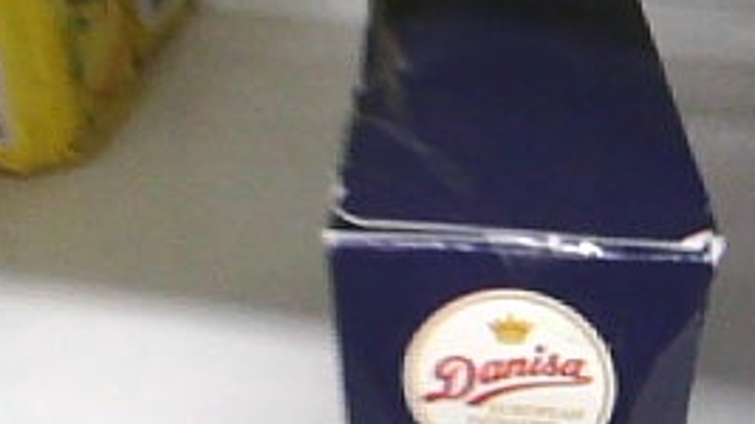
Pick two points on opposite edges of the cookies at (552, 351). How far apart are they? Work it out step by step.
Real span ≈ 4.1 cm
Opposite edges: (334, 328), (694, 366)
Apparent span = sqrt((694 - 334)^2 + (366 - 328)^2) = 362 px
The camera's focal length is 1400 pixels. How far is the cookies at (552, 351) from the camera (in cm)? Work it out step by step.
Depth = focal length * real span / apparent span = 1400 * 4.1 / 362 = 15.9 cm
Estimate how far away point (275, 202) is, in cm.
39.9
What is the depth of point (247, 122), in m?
0.436
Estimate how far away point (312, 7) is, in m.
0.476
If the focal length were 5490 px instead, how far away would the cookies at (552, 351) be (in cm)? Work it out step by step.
Depth = focal length * real span / apparent span = 5490 * 4.1 / 362 = 62.2 cm
